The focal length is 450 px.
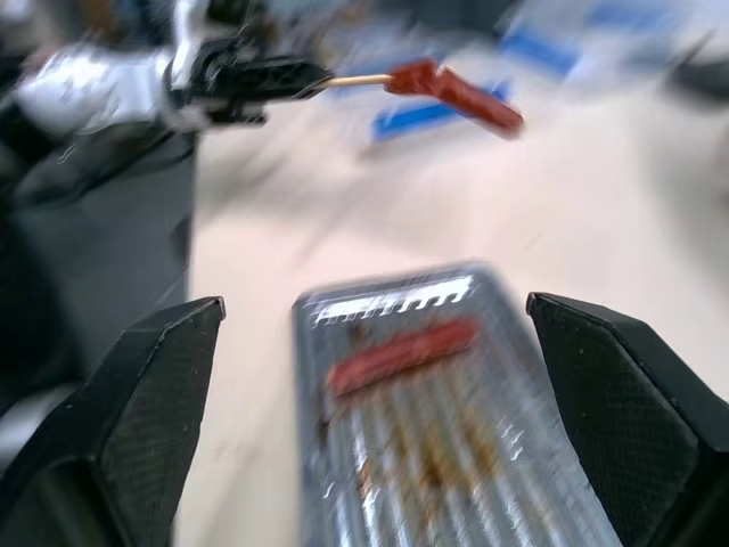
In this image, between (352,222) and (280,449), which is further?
(352,222)

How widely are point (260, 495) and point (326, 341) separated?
96mm

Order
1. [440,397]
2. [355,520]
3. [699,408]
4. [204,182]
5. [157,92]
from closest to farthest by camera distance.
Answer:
[699,408]
[355,520]
[440,397]
[157,92]
[204,182]

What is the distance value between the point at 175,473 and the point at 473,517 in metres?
0.169

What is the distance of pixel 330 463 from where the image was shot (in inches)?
8.82

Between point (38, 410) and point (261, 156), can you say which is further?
point (261, 156)

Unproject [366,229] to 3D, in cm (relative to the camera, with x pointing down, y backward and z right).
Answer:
(-3.7, -38.6, 0.7)

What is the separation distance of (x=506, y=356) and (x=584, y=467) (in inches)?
7.60

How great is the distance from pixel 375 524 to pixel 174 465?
157 mm

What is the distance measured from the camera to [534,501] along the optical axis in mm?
201

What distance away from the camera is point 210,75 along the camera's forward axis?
32.7 cm

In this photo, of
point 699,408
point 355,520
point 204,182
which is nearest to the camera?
point 699,408

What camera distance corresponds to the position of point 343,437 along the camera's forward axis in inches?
9.26

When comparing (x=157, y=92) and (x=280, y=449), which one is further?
(x=157, y=92)

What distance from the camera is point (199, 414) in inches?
3.39

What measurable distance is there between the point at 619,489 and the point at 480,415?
0.177 m

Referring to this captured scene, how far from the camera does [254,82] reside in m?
0.317

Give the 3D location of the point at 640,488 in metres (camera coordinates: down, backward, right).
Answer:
(0.031, -0.063, 0.040)

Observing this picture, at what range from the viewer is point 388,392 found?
0.251 m

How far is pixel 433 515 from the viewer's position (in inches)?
7.98

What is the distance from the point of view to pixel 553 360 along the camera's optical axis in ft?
0.300

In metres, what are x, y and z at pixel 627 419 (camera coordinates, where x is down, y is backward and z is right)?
(0.022, -0.067, 0.040)

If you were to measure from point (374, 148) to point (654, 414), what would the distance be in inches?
18.17
